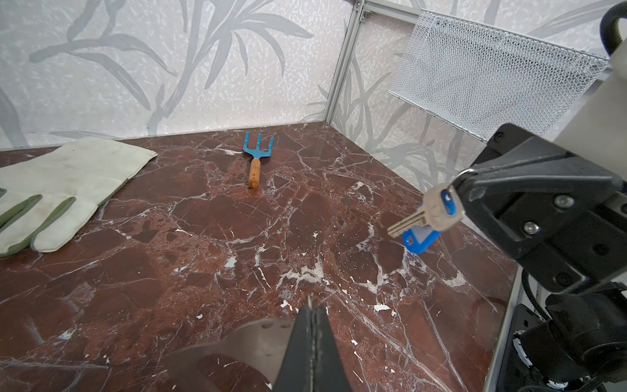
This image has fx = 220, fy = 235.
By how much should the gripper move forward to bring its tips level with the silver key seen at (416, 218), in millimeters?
approximately 48 mm
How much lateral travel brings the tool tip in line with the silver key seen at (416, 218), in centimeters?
right 6.2 cm
